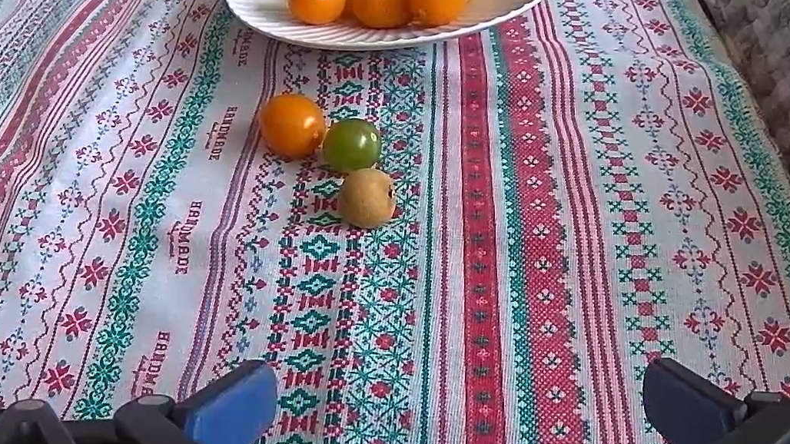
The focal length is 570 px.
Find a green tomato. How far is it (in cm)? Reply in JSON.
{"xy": [350, 144], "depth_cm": 25.6}
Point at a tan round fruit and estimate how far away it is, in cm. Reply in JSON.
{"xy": [368, 193], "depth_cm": 23.5}
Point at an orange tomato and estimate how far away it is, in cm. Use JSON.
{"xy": [291, 120], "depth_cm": 26.2}
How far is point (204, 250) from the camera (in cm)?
24.0
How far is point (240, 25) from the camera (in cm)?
32.2
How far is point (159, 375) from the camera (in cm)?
20.5
